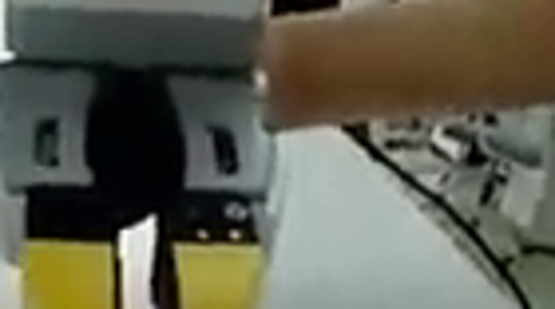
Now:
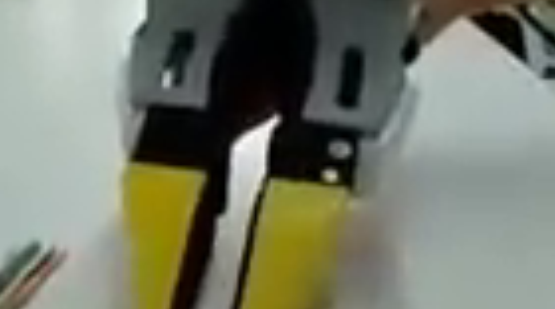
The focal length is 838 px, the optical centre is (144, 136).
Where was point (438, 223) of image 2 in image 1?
out of view
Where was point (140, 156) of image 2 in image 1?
moved
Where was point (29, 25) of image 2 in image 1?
out of view
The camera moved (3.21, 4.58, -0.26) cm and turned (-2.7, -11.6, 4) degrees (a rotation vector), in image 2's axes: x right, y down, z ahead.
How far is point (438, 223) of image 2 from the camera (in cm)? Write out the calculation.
Same point in image 1: out of view, so can't triangulate
Estimated depth ≈ 28.2 cm
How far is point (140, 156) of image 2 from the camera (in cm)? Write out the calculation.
Same point in image 1: it moved, so can't triangulate
Estimated depth ≈ 20.8 cm
